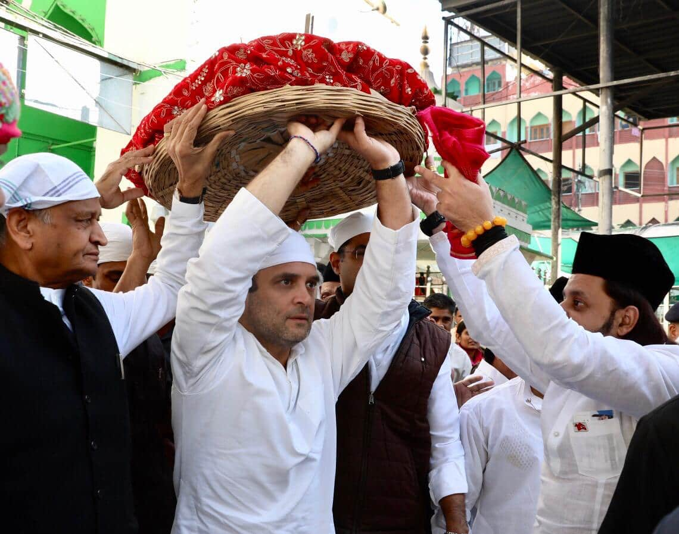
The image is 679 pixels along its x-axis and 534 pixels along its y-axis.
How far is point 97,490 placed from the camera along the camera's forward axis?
6.48 ft

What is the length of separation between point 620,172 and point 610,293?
32.5m

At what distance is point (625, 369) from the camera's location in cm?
208

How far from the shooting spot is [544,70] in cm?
2827

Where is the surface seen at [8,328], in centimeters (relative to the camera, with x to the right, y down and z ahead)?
(-87, 16, 193)

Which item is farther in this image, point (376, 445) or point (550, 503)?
point (376, 445)

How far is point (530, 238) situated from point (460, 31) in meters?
3.19

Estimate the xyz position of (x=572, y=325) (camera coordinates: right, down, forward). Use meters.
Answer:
(0.65, 0.16, 2.06)

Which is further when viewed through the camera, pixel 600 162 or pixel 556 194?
pixel 556 194

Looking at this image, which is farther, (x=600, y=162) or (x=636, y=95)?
(x=636, y=95)

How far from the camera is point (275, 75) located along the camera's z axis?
2176mm

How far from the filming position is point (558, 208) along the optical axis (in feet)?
36.3

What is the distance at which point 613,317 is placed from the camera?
248cm

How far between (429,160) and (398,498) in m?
1.32

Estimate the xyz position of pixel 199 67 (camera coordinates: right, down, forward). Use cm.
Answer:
(-45, -65, 239)

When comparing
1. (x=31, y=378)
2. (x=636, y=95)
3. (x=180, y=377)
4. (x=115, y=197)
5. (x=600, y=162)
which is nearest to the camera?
(x=31, y=378)

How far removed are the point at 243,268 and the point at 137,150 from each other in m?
0.72

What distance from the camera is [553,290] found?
379 centimetres

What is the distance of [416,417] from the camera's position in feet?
9.96

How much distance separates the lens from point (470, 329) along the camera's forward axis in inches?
108

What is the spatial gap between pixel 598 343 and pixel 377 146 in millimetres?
913

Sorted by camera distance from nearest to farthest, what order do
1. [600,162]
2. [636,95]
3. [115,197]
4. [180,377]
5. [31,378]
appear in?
[31,378]
[180,377]
[115,197]
[600,162]
[636,95]

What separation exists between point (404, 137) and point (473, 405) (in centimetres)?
163
